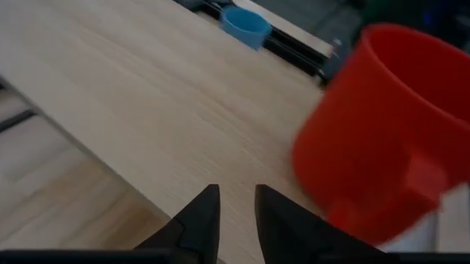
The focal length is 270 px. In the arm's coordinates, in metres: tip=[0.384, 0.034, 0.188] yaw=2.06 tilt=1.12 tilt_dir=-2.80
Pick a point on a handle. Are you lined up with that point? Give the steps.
Handle: pixel (375, 225)
Spot straight below the gripper: (205, 249)
Gap right in the image ≈ 0.075 m
Gap up in the image ≈ 0.003 m
Image right, in the arm's axes = (cos(yaw), sin(yaw)) = (cos(2.06), sin(2.06)) = (-0.470, 0.883)
Image up, in the arm's axes = (-sin(yaw), cos(yaw)) = (-0.883, -0.470)
Move = gap right · image right + gap up · image up = 0.075 · (-0.470, 0.883) + 0.003 · (-0.883, -0.470) = (-0.038, 0.065) m
Target = tip + move = (0.384, 0.034) + (-0.038, 0.065) = (0.346, 0.099) m
Distance to move = √((-0.038)² + 0.065²) = 0.075 m
Lined up (within 0.02 m)? 0.075 ≥ 0.02, so no
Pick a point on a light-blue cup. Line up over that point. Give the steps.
Light-blue cup: pixel (239, 19)
Spot straight below the gripper: (205, 249)
Gap right in the image ≈ 0.056 m
Gap up in the image ≈ 0.399 m
Image right, in the arm's axes = (cos(yaw), sin(yaw)) = (cos(2.06), sin(2.06)) = (-0.470, 0.883)
Image up, in the arm's axes = (-sin(yaw), cos(yaw)) = (-0.883, -0.470)
Move = gap right · image right + gap up · image up = 0.056 · (-0.470, 0.883) + 0.399 · (-0.883, -0.470) = (-0.379, -0.138) m
Target = tip + move = (0.384, 0.034) + (-0.379, -0.138) = (0.005, -0.104) m
Distance to move = √((-0.379)² + (-0.138)²) = 0.403 m
Lined up already (within 0.02 m)? 0.403 ≥ 0.02, so no
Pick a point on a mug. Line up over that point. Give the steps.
Mug: pixel (386, 148)
Spot straight below the gripper: (205, 249)
Gap right in the image ≈ 0.067 m
Gap up in the image ≈ 0.026 m
Image right, in the arm's axes = (cos(yaw), sin(yaw)) = (cos(2.06), sin(2.06)) = (-0.470, 0.883)
Image up, in the arm's axes = (-sin(yaw), cos(yaw)) = (-0.883, -0.470)
Move = gap right · image right + gap up · image up = 0.067 · (-0.470, 0.883) + 0.026 · (-0.883, -0.470) = (-0.054, 0.047) m
Target = tip + move = (0.384, 0.034) + (-0.054, 0.047) = (0.330, 0.081) m
Distance to move = √((-0.054)² + 0.047²) = 0.072 m
Lined up already (within 0.02 m)? 0.072 ≥ 0.02, so no
